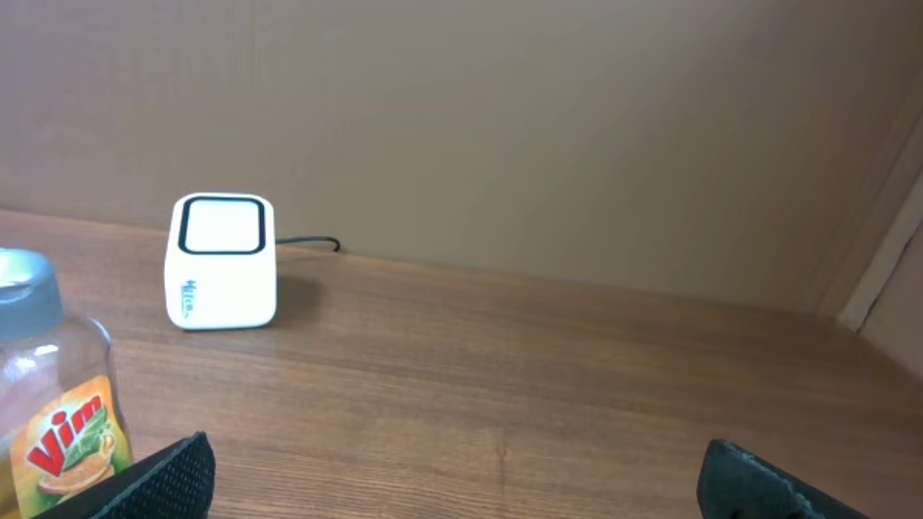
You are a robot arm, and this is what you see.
<question>what sideways move puts the gripper in line with the bottle? Use metres. Round it. Number only. Use signs: + is right.</question>
<answer>-0.16</answer>
<question>How far is the bottle from where the picture was taken? Use metres. Round it. Number only.</question>
<answer>0.20</answer>
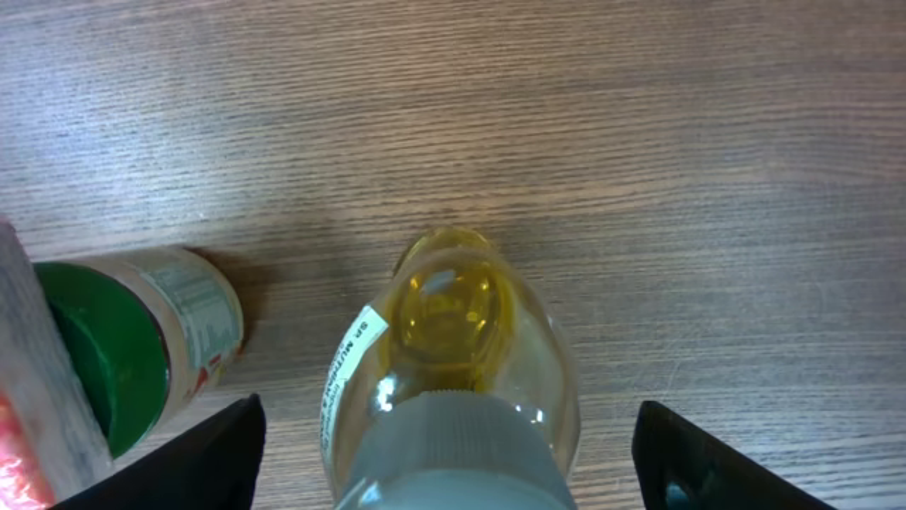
<question>what sideways move puts the gripper in line with the green-lidded jar at x=143, y=303? Use metres. Round it. Number only. Positive means right.</question>
<answer>-0.10</answer>
<question>How far is the green-lidded jar at x=143, y=303 from where the picture was taken? Use metres. Round it. Number only.</question>
<answer>0.14</answer>
